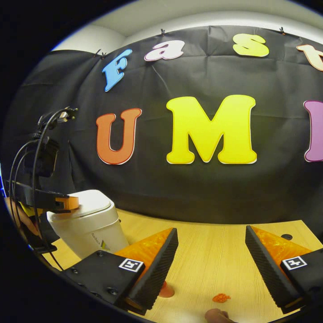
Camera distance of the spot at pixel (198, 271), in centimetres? From the lens, the spot at pixel (198, 271) is about 32.7 centimetres away.
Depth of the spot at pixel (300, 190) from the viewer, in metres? Along the camera's viewing axis, the spot at pixel (300, 190) is 0.380 metres out.
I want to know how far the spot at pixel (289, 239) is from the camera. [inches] In camera coordinates, the spot at pixel (289, 239) has a depth of 12.6 inches.
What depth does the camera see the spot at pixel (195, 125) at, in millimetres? The z-distance from the camera to the spot at pixel (195, 125) is 548 millimetres.
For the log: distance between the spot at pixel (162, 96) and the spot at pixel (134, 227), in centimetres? The vector from the spot at pixel (162, 96) to the spot at pixel (134, 227) has a length of 71.4 centimetres.
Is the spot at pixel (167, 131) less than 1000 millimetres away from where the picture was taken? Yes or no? yes
